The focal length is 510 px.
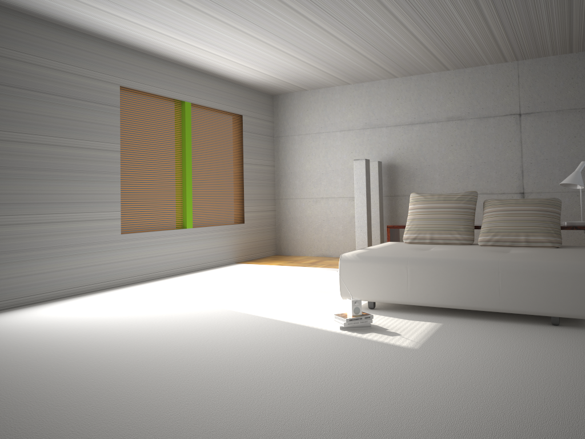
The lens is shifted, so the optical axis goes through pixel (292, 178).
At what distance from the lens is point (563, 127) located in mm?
7517

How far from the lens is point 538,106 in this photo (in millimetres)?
7690

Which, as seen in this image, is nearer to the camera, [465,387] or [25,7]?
[465,387]

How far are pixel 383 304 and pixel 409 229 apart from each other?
3.88 feet

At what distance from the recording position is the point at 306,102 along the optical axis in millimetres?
9635

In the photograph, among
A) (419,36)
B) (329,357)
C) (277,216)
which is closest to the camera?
(329,357)

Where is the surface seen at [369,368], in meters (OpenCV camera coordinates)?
(0.48, 1.17, 3.12)

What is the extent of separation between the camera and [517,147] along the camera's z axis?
782 cm

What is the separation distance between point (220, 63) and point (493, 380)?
19.6ft

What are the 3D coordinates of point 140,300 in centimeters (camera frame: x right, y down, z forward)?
(-166, 132, 551)

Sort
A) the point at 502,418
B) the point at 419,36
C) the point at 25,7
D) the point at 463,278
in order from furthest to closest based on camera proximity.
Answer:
the point at 419,36, the point at 25,7, the point at 463,278, the point at 502,418

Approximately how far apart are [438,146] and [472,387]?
6041mm

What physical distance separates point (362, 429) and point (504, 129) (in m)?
6.65

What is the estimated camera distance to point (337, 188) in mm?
9274

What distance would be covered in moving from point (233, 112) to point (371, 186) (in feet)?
8.86

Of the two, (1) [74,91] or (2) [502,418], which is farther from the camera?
(1) [74,91]

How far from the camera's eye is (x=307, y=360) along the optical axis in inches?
130

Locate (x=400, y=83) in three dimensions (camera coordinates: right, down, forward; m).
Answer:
(1.87, -1.65, 8.74)

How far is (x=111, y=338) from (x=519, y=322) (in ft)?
10.9

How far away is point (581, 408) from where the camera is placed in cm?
248

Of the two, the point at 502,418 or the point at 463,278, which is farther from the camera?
the point at 463,278

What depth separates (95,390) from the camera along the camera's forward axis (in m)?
2.87

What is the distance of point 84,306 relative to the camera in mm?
5236
